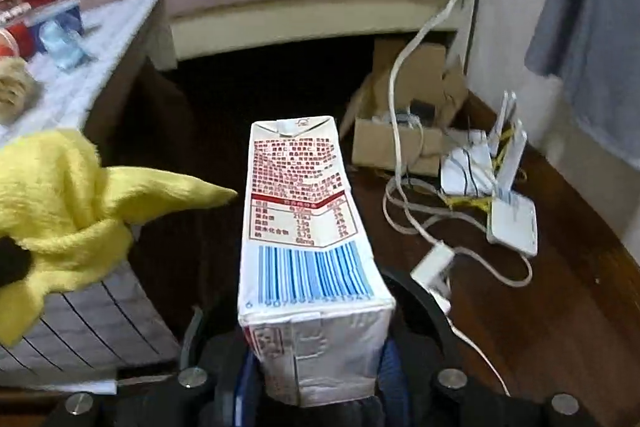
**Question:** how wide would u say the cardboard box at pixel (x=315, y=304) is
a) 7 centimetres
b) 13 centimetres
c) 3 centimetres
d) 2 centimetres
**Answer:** c)

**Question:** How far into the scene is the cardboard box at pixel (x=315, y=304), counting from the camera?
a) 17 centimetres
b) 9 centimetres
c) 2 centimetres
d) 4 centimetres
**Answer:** b)

